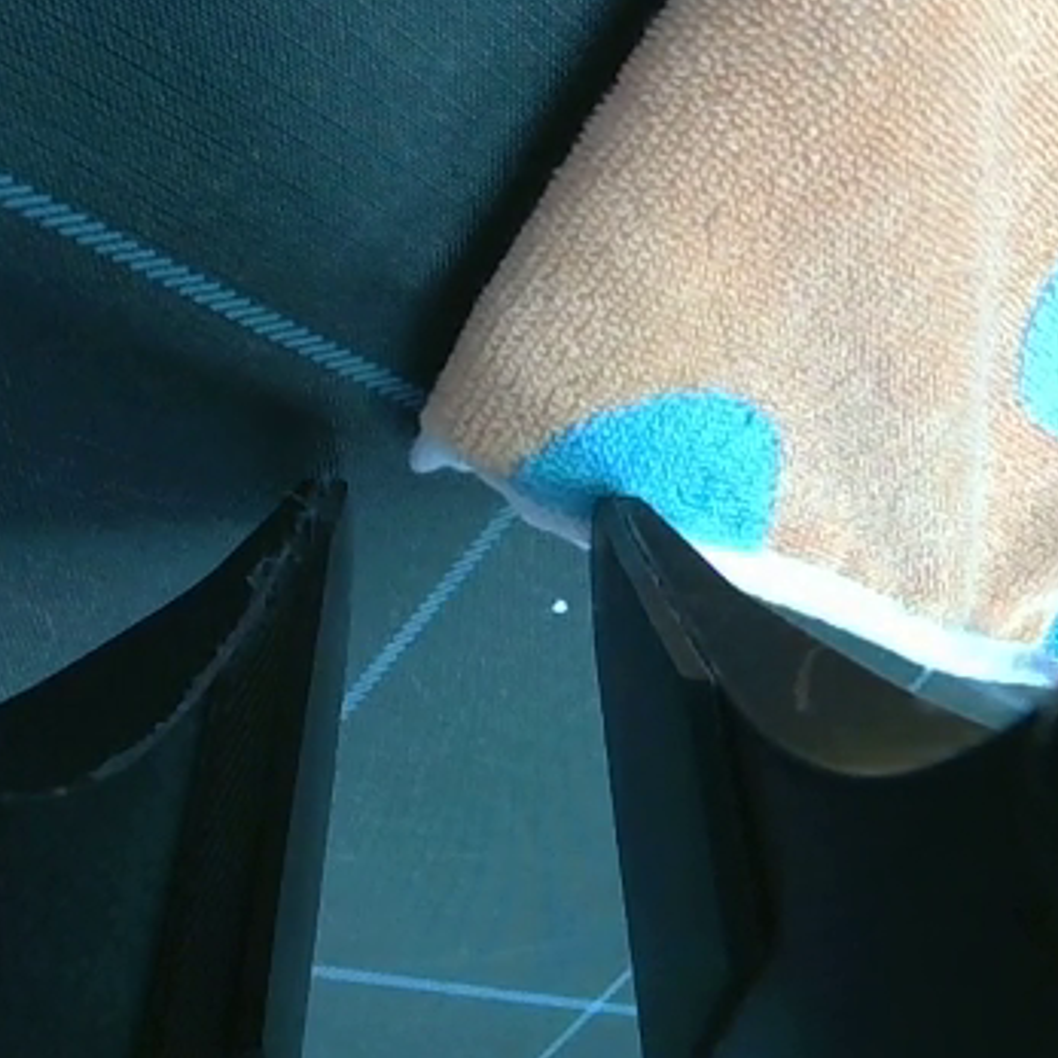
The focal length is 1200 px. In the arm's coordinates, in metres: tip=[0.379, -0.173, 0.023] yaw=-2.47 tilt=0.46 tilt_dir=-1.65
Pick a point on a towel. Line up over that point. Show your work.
Towel: pixel (977, 263)
Going straight down, the gripper lands at: (454, 480)
Error right in the picture ≈ 0.071 m
Error up in the picture ≈ 0.022 m
Picture right, in the arm's axes = (cos(yaw), sin(yaw)) = (cos(-2.47), sin(-2.47)) = (-0.783, -0.622)
Picture up, in the arm's axes = (-sin(yaw), cos(yaw)) = (0.622, -0.783)
Move = error right * picture right + error up * picture up = 0.071 * (-0.783, -0.622) + 0.022 * (0.622, -0.783) = (-0.042, -0.061) m
Goal = tip + move = (0.379, -0.173) + (-0.042, -0.061) = (0.337, -0.234) m
Length of the move = sqrt((-0.042)^2 + (-0.061)^2) = 0.074 m
Lined up before the move (within 0.02 m)? 0.074 >= 0.02, so no
